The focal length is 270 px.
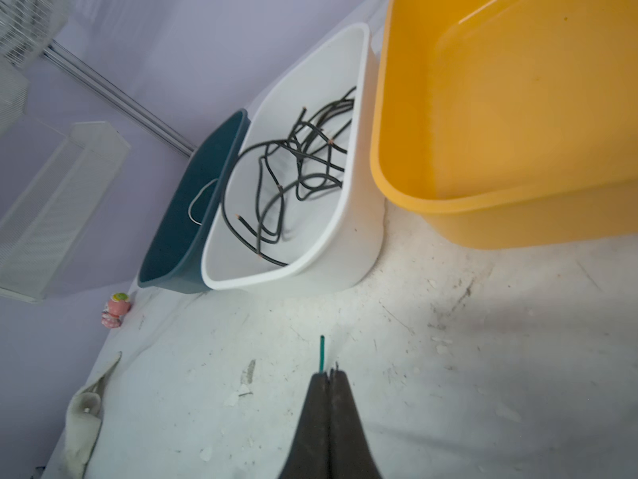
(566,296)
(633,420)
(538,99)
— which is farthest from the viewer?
(538,99)

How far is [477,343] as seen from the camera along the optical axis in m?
0.136

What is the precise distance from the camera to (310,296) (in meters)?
0.223

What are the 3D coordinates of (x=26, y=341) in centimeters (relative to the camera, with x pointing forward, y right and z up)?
(52.7, -54.9, -18.0)

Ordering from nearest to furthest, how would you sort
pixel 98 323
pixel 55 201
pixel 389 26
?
pixel 389 26
pixel 55 201
pixel 98 323

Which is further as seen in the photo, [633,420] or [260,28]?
[260,28]

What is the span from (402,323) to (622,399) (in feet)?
0.300

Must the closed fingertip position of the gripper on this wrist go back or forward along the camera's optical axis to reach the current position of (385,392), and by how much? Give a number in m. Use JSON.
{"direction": "forward", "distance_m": 0.060}

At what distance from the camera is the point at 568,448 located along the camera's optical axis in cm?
10.3

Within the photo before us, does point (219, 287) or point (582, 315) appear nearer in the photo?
point (582, 315)

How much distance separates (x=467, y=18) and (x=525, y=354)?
10.22 inches

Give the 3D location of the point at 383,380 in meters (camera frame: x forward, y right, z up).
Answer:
(0.160, 0.038, -0.078)

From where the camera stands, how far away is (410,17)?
221 millimetres

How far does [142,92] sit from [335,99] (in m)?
0.636

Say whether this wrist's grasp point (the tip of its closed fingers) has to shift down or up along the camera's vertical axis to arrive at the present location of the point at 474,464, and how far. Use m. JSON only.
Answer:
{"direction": "down", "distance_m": 0.045}

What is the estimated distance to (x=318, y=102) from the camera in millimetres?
325

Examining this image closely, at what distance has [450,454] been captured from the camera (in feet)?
0.413

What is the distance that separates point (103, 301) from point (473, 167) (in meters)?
0.759

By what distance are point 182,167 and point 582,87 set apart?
877 millimetres

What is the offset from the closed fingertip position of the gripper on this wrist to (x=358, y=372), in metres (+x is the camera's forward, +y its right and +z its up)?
(0.077, 0.024, -0.031)

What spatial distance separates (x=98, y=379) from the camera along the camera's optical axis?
1.458ft

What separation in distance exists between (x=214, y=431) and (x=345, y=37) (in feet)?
1.178

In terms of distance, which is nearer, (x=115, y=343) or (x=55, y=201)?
(x=55, y=201)

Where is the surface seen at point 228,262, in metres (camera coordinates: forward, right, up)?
(0.251, -0.083, -0.020)

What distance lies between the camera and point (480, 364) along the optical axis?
5.18 inches

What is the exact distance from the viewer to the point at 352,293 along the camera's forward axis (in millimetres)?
200

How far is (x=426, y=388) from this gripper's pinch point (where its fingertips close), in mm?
78
